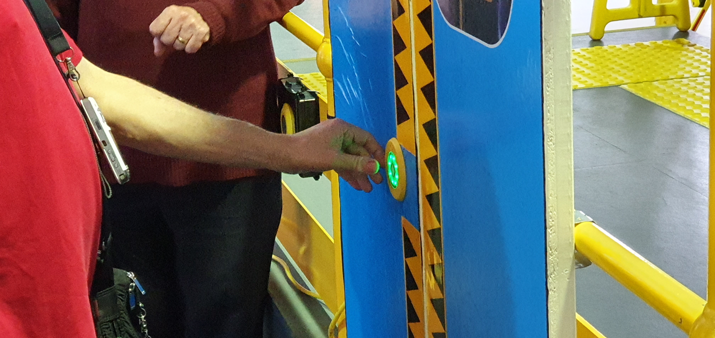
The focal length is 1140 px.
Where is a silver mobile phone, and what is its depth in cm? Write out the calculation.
Pixel: (105, 139)
Opposite edges: (86, 98), (126, 182)
Span in the image = √((126 − 86)² + (182 − 98)²) = 93 px
True span ≈ 11.5 cm
Depth = focal length × true span / span in the image = 1140 × 11.5 / 93 = 141.0 cm
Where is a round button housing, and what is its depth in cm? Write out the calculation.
Pixel: (395, 169)
Opposite edges: (392, 138), (399, 201)
Span in the image = √((399 − 392)² + (201 − 138)²) = 63 px
True span ≈ 8.9 cm
Depth = focal length × true span / span in the image = 1140 × 8.9 / 63 = 161.0 cm
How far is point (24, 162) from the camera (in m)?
1.283
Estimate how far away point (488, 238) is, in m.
1.398
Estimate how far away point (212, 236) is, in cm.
212.5
